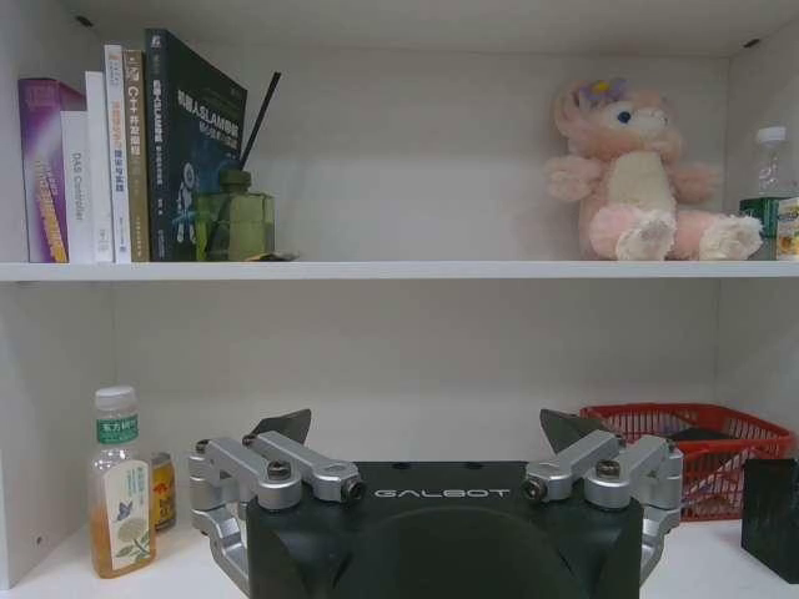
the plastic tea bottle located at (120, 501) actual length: 21 cm
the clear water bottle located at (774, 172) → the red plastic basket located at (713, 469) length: 40 cm
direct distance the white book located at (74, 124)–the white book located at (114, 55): 9 cm
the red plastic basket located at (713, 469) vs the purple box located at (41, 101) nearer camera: The purple box
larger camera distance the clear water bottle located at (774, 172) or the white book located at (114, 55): The clear water bottle
